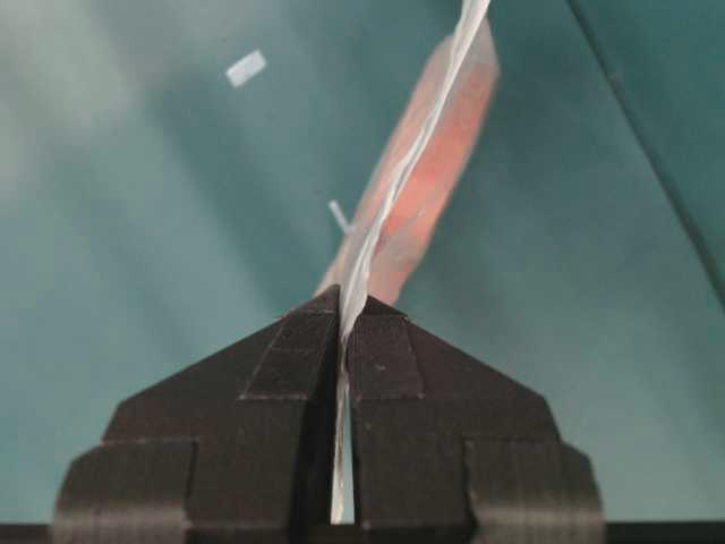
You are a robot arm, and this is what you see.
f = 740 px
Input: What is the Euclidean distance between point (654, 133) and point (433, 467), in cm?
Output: Approx. 29.1 centimeters.
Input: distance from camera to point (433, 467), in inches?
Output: Approx. 3.1 inches.
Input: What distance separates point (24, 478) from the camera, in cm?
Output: Approx. 39.6 centimeters.
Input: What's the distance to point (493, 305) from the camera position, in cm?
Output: Approx. 35.3 centimeters.
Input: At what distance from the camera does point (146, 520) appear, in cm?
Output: Approx. 7.9 centimeters.
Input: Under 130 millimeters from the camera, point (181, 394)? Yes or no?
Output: Yes.
